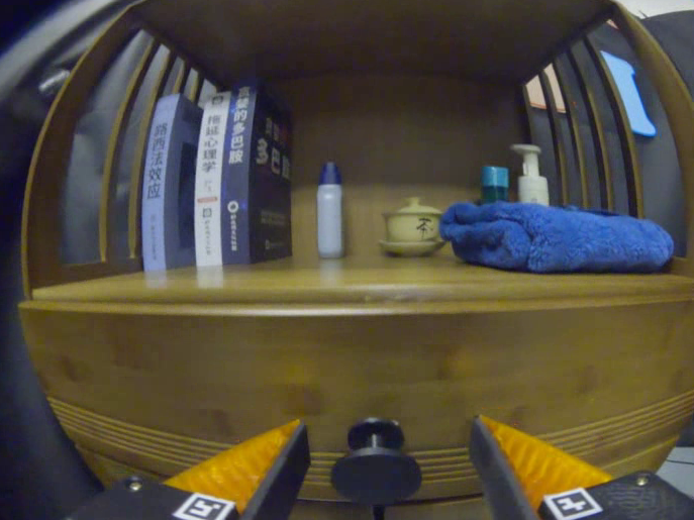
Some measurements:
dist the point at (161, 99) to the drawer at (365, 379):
421 millimeters.
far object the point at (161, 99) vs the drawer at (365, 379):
The point at (161, 99).
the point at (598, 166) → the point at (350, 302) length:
361 millimeters.
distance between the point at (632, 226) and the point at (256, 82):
424 millimeters.
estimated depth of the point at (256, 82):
338 millimeters.
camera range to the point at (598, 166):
295 millimeters.
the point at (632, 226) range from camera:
184 millimeters.
